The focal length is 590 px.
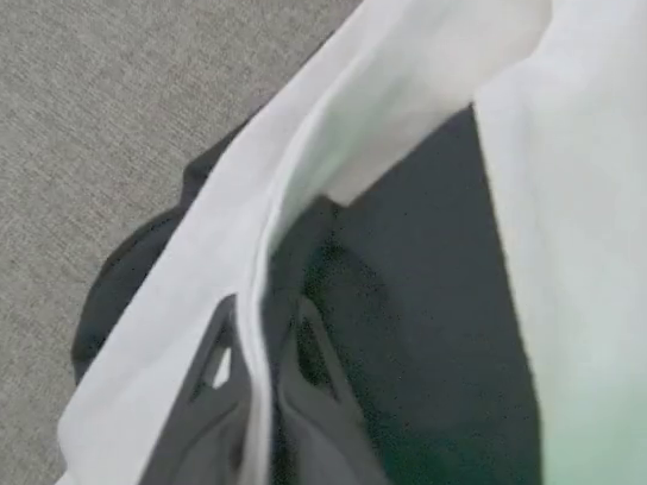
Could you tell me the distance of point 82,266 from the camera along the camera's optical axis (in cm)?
13.8

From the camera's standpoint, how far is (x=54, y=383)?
13.5cm

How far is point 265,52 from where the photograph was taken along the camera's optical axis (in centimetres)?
14.4

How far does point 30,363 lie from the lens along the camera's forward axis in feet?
0.45

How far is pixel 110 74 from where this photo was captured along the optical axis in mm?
144

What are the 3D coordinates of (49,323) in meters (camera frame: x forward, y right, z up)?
(0.137, -0.067, -0.020)

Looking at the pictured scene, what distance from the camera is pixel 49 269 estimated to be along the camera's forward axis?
13.8cm

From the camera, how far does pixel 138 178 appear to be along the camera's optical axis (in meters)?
0.14

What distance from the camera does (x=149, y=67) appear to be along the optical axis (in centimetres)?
14.4

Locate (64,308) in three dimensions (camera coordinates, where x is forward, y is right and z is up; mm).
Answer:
(137, -63, -16)

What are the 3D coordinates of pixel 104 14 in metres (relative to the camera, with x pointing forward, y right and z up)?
(0.147, -0.057, 0.059)

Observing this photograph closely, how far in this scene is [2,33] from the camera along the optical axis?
0.480ft
